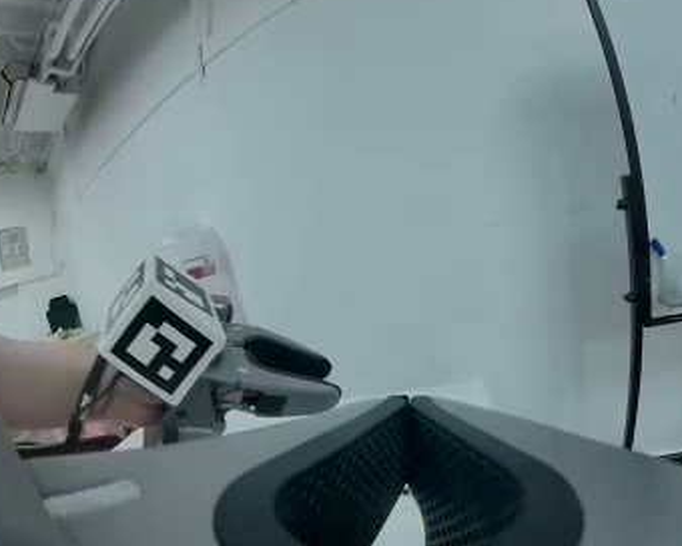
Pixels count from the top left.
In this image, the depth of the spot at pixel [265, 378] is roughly 24.8 centimetres.
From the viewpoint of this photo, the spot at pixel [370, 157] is 98.9 centimetres away.
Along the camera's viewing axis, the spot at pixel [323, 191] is 112.5 centimetres out.
